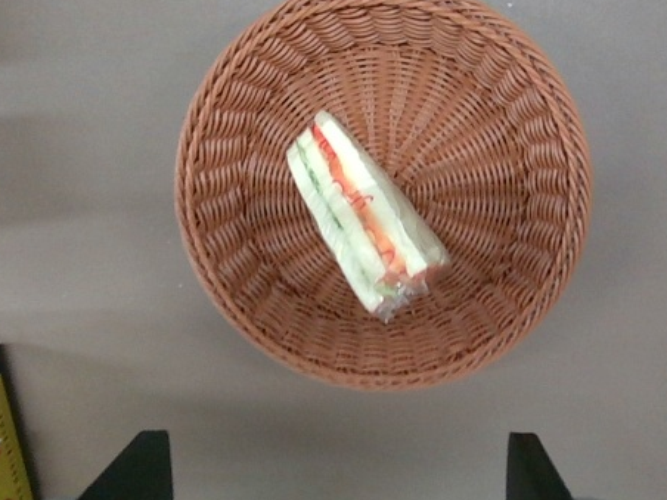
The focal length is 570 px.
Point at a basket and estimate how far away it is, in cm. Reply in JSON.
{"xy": [500, 118], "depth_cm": 42.2}
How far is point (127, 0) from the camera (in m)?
0.42
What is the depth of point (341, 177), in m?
0.38
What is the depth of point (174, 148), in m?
0.45
